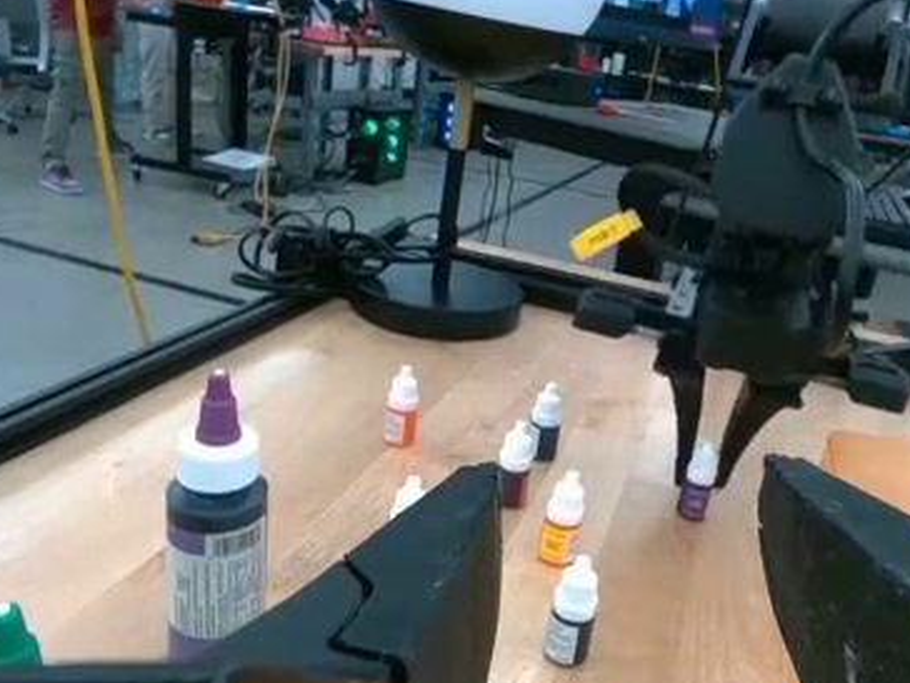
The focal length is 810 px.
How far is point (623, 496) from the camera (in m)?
0.479
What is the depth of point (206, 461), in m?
0.274
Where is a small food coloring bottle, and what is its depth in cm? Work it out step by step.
Location: (568, 504)
Opposite edges: (553, 563), (576, 471)
Size in the image = sqrt((576 - 553)**2 + (563 - 471)**2) = 95 px
Physical size ~ 4.7 cm
Depth = focal length * physical size / size in the image = 810 * 4.7 / 95 = 40.1 cm
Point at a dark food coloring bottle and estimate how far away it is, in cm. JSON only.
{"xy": [551, 406], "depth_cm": 49.5}
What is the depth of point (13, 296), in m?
2.786
